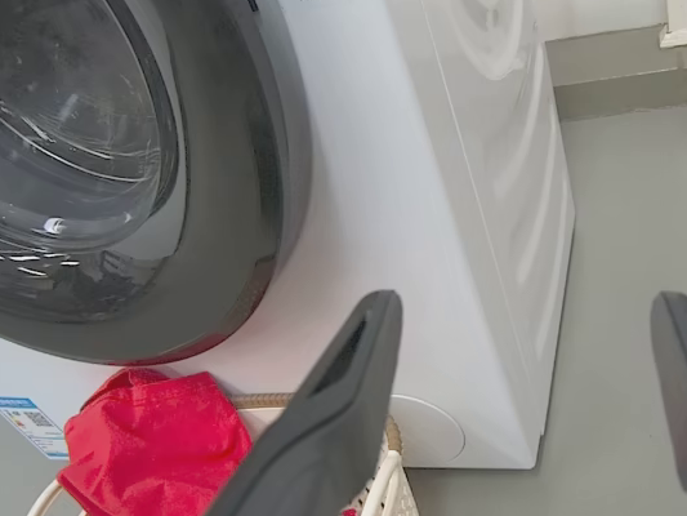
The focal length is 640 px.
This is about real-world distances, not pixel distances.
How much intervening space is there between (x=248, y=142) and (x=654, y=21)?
3.374 ft

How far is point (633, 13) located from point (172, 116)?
102.1 centimetres

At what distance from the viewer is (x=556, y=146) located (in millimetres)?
729

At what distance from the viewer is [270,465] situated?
0.07m

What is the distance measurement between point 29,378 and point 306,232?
0.40 metres

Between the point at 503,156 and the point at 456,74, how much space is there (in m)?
0.12

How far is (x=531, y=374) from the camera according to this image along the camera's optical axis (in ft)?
1.84

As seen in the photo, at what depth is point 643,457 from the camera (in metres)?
0.54

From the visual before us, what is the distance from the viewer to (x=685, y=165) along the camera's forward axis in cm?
89.6

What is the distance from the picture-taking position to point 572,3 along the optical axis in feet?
3.70

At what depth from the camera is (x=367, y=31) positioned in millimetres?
352

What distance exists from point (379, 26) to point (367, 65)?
0.96 inches

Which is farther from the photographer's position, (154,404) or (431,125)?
(154,404)

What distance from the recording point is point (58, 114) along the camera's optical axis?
565 mm

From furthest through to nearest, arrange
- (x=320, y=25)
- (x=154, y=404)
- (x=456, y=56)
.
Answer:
(x=154, y=404), (x=456, y=56), (x=320, y=25)

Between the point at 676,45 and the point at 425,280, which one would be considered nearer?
the point at 425,280

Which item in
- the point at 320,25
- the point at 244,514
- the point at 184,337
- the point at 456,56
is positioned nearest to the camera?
the point at 244,514

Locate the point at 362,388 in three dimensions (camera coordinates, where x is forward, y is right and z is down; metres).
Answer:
(0.083, 0.003, 0.016)

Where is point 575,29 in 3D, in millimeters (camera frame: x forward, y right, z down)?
(1157, 449, -453)

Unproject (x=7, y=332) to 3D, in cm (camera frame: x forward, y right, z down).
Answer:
(59.8, -26.6, 5.8)

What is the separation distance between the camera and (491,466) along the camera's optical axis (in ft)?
1.86

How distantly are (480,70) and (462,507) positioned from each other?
15.36 inches
